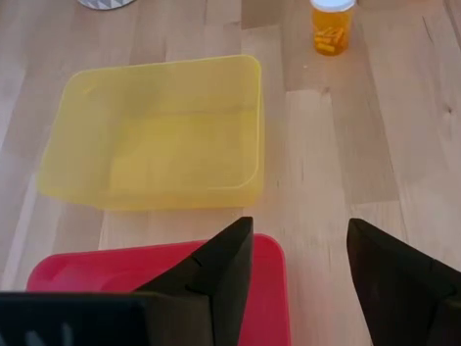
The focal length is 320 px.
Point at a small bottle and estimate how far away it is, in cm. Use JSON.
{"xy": [334, 27], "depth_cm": 31.8}
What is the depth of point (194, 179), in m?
0.311
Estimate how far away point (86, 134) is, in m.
0.302
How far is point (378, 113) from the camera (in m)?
0.316
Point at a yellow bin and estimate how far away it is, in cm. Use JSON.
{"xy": [156, 146], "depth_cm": 33.2}
